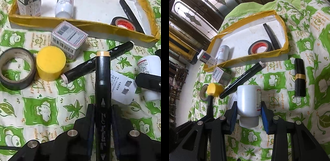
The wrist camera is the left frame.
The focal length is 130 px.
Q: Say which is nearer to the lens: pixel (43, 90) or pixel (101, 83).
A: Closer: pixel (101, 83)
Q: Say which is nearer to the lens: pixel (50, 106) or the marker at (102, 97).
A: Closer: the marker at (102, 97)
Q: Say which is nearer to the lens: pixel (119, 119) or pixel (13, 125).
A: Closer: pixel (119, 119)
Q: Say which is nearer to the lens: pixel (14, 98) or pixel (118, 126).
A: Closer: pixel (118, 126)
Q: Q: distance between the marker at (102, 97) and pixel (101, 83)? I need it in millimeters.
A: 11 millimetres
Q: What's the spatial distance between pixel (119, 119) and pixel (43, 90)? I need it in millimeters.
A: About 114 millimetres apart.
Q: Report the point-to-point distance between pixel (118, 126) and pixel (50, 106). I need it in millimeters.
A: approx 105 millimetres
